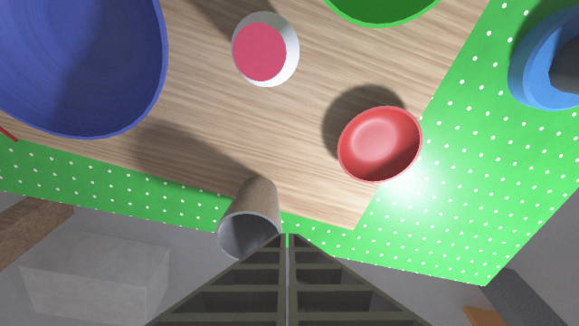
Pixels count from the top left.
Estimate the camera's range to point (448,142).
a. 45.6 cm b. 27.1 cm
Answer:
b
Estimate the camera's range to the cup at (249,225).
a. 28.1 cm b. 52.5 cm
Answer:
a
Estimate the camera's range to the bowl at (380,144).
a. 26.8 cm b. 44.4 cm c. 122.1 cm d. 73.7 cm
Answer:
a
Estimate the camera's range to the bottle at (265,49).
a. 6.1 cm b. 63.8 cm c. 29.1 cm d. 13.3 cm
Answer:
d
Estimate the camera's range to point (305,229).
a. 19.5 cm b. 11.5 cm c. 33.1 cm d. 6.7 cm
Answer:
c
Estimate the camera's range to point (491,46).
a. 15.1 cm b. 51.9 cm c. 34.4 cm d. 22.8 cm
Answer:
d
